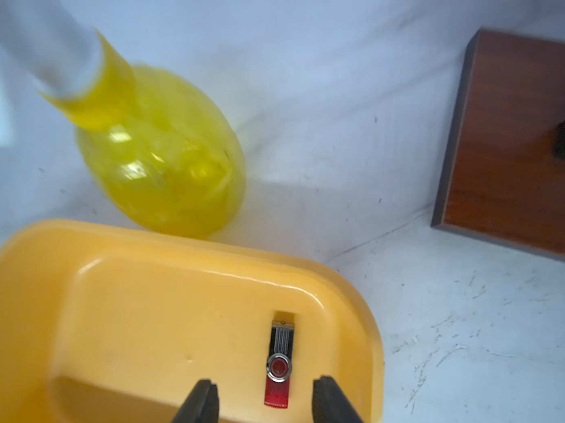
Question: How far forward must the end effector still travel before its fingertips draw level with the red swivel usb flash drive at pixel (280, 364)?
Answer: Close to 7.5 cm.

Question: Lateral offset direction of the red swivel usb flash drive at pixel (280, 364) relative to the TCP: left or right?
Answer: The red swivel usb flash drive at pixel (280, 364)? right.

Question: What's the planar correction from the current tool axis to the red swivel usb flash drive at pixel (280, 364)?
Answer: To line the gripper up with the red swivel usb flash drive at pixel (280, 364) in its own frame, it should move 1.1 cm to the right and 7.5 cm down.

